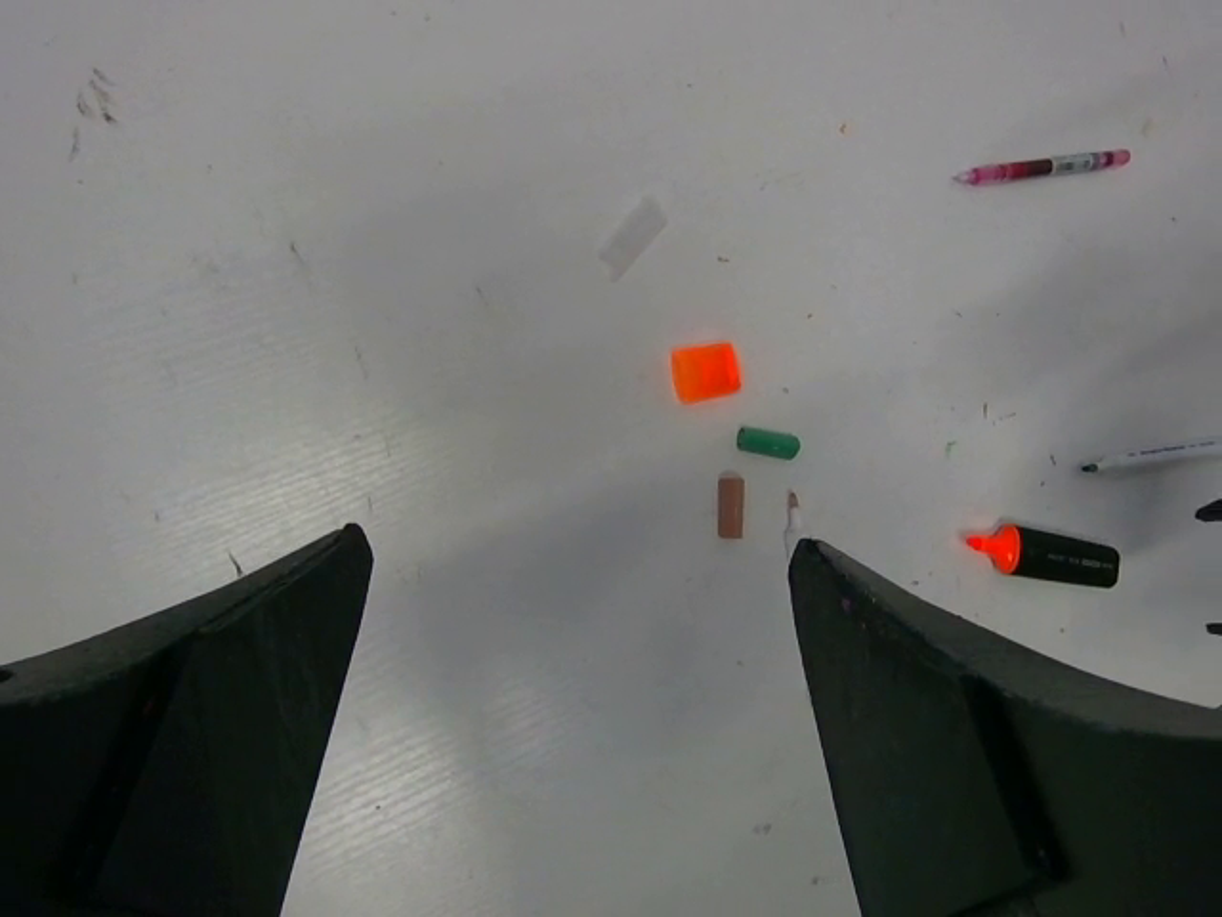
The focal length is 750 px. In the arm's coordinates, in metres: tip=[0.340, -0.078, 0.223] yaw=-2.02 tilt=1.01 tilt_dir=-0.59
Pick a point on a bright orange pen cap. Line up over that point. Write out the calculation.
Bright orange pen cap: pixel (707, 371)
Spot straight below the gripper: (498, 549)
Offset right in the picture ≈ 0.102 m
Offset up in the picture ≈ 0.091 m
Picture right, in the arm's axes = (cos(yaw), sin(yaw)) = (cos(-2.02), sin(-2.02)) = (-0.434, -0.901)
Picture up, in the arm's axes = (-sin(yaw), cos(yaw)) = (0.901, -0.434)
Move = offset right · picture right + offset up · picture up = 0.102 · (-0.434, -0.901) + 0.091 · (0.901, -0.434) = (0.038, -0.131) m
Goal = tip + move = (0.340, -0.078) + (0.038, -0.131) = (0.378, -0.209) m
Length of the move = √(0.038² + (-0.131)²) = 0.136 m
Already lined up (within 0.02 m)? 0.136 ≥ 0.02, so no
